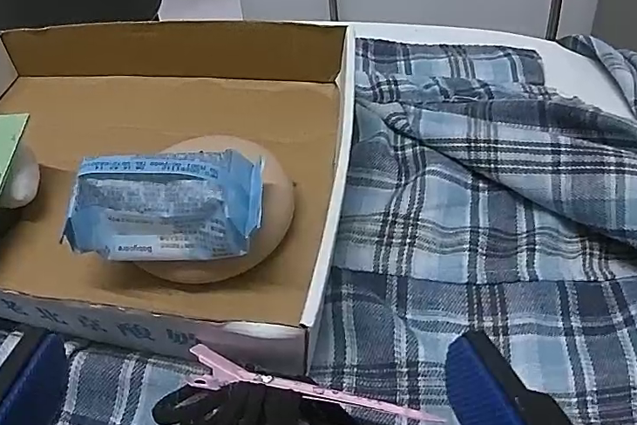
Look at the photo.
1. Estimate the actual length of the blue wipes packet.
A. 4 in B. 7 in C. 10 in D. 3 in
D
2. Depth estimate for the blue wipes packet, please.
A. 8 in B. 2 in C. 4 in
A
3. Tell me which of the box and the beige round cushion sits nearer to the lens.
A. the box B. the beige round cushion
B
4. Is the width of the blue wipes packet above 0.7 in?
A. Yes B. No
A
